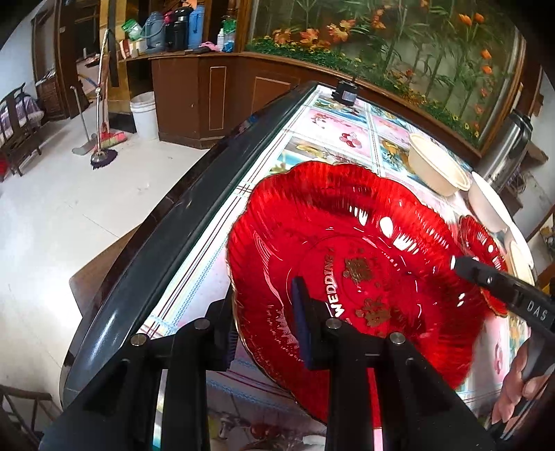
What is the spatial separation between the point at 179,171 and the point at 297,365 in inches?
55.52

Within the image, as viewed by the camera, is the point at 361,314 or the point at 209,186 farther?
the point at 209,186

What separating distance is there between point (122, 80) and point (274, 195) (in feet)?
6.697

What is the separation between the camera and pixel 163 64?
0.990 m

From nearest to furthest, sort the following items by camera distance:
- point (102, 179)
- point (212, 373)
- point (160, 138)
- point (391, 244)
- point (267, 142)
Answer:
point (212, 373) < point (391, 244) < point (267, 142) < point (102, 179) < point (160, 138)

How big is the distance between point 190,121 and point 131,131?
760 millimetres

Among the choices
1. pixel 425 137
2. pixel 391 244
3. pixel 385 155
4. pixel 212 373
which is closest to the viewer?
pixel 212 373

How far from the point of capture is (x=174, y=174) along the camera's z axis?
127.9 centimetres

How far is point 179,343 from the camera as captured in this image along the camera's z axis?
6.6cm

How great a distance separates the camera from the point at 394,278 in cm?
16.2

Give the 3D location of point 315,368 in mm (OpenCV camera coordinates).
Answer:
(18, 52, 66)

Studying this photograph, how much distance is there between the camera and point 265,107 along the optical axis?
0.353 metres

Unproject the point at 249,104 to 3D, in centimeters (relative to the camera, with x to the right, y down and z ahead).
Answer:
(-11.4, -82.6, 127.5)

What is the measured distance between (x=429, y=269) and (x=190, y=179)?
25.5cm

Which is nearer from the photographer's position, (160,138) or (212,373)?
(212,373)

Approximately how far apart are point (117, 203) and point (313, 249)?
1.316 m

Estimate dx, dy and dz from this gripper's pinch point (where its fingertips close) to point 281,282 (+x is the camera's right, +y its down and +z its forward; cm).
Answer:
(1.0, 0.3, 1.5)

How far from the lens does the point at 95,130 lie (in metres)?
1.492

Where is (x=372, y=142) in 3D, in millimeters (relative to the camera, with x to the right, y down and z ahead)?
(190, -153, 331)

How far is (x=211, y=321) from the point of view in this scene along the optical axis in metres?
0.083

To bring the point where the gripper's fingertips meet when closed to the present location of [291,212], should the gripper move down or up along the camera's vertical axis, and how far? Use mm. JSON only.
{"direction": "up", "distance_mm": 47}

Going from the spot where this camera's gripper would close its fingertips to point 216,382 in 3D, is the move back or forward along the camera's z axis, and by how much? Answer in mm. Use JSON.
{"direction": "back", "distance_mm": 34}

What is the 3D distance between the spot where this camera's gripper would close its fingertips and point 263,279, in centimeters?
1.2

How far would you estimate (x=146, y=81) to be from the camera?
1.331 m

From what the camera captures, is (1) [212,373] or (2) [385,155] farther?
(2) [385,155]

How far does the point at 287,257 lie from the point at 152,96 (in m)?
1.848

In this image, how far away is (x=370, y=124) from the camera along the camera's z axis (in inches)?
15.58
